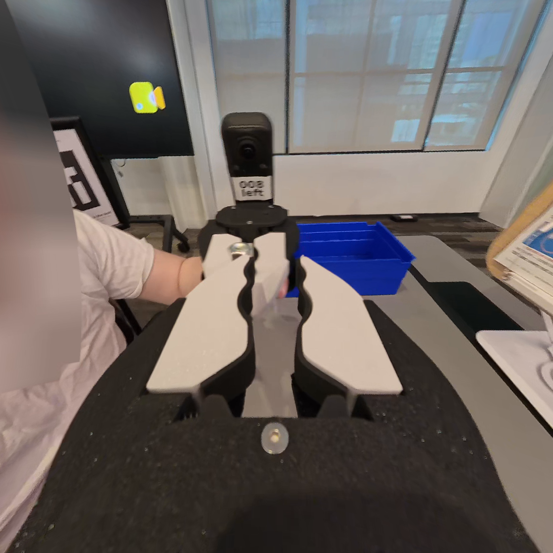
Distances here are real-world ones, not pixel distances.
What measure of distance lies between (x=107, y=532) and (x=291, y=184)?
9.877 feet

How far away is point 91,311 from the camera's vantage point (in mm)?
350

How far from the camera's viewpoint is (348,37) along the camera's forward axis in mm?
2181

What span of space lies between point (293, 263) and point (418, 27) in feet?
10.722

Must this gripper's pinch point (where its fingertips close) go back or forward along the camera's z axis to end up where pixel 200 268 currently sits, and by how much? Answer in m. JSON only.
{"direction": "forward", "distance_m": 0.301}

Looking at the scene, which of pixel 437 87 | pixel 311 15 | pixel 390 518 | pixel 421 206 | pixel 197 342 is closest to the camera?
pixel 390 518

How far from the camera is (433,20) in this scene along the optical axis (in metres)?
2.117

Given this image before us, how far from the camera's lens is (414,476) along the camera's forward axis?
4.4 cm

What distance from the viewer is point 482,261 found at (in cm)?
205.7

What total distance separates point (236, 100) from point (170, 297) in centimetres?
274.2

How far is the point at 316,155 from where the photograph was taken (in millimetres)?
2644

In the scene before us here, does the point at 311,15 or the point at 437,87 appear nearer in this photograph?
the point at 311,15

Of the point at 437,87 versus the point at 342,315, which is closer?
the point at 342,315

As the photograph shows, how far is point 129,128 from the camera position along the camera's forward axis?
4.529 feet

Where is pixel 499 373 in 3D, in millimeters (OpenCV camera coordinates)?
(351, 153, 365)

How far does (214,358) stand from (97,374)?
390 millimetres

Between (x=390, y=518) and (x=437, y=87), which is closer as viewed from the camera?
(x=390, y=518)

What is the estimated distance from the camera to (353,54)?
224.3 cm

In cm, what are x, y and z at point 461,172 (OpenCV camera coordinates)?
(217.0, -121.9, 271.6)

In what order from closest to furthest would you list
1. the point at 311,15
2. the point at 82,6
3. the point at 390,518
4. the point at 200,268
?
the point at 390,518
the point at 200,268
the point at 82,6
the point at 311,15

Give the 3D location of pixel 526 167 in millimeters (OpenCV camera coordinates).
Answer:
(2587, -1126, 2397)

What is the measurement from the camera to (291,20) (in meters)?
2.128

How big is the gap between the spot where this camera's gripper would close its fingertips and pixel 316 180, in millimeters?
2916

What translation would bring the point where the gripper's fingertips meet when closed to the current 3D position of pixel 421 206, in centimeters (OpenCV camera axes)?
(183.2, -87.0, 279.3)

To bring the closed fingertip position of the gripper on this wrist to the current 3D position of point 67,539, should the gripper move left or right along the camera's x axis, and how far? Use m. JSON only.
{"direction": "left", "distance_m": 0.032}

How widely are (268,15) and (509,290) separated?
3.089 m

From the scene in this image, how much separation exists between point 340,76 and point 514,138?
6.574ft
